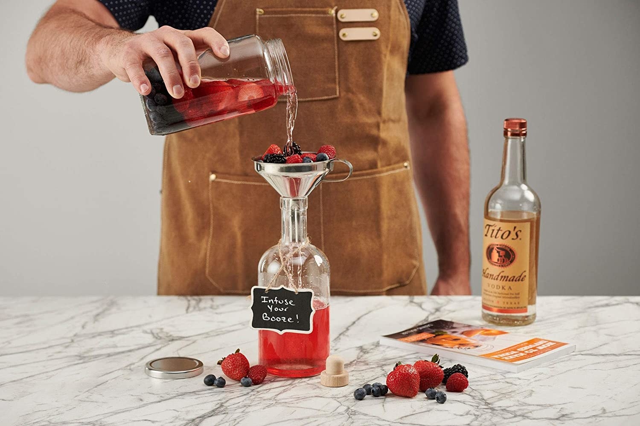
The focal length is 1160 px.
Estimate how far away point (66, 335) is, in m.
1.647
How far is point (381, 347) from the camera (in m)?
1.583
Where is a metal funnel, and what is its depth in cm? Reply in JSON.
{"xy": [298, 176], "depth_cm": 142.8}
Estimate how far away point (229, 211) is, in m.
2.022
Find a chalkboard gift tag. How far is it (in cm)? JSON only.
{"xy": [282, 309], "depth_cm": 144.9}
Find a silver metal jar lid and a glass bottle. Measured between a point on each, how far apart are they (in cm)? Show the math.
Silver metal jar lid: at (174, 368), depth ≈ 148.4 cm
Glass bottle: at (510, 237), depth ≈ 162.6 cm
Difference across the image ≈ 48.1 cm
Depth difference = 162.6 - 148.4 = 14.2 cm
Distance = √(difference across the image² + depth difference²) = √(48.1² + 14.2²) = 50.2 cm
